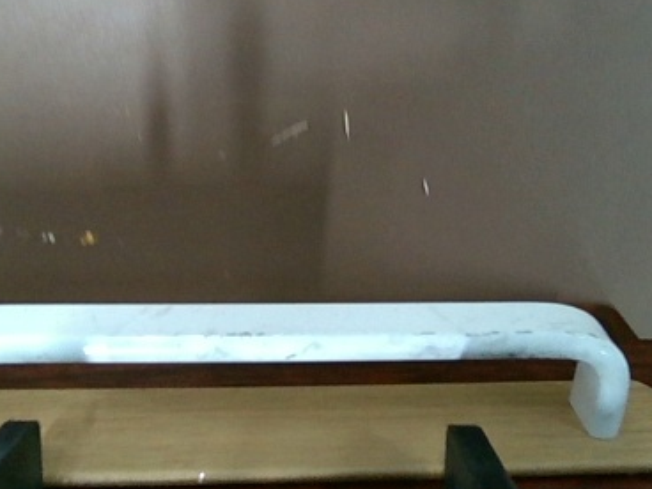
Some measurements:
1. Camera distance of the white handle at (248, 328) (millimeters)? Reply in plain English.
The white handle at (248, 328) is at a depth of 176 millimeters.
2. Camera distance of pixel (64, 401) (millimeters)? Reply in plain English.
Pixel (64, 401) is at a depth of 208 millimeters.
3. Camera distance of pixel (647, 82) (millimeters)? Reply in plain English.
Pixel (647, 82) is at a depth of 289 millimeters.
